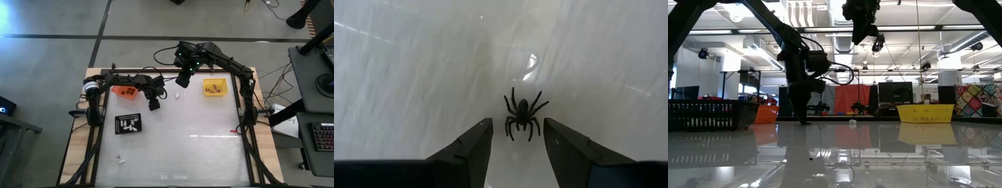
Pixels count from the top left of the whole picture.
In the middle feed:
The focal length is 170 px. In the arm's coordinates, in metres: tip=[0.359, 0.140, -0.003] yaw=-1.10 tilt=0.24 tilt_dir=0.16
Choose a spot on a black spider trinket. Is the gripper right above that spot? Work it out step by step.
Black spider trinket: at (523, 113)
Where the gripper would land: (517, 124)
Offset right in the picture ≈ 0.004 m
Offset up in the picture ≈ 0.007 m
Picture right, in the arm's axes = (cos(yaw), sin(yaw)) = (cos(-1.10), sin(-1.10)) = (0.454, -0.891)
Picture up, in the arm's axes = (-sin(yaw), cos(yaw)) = (0.891, 0.454)
Move = offset right × picture right + offset up × picture up = 0.004 × (0.454, -0.891) + 0.007 × (0.891, 0.454) = (0.008, 0.000) m
Target = tip + move = (0.359, 0.140) + (0.008, 0.000) = (0.367, 0.140) m
Distance to move = √(0.008² + 0.000²) = 0.008 m
Lined up (within 0.02 m)? 0.008 < 0.02, so yes
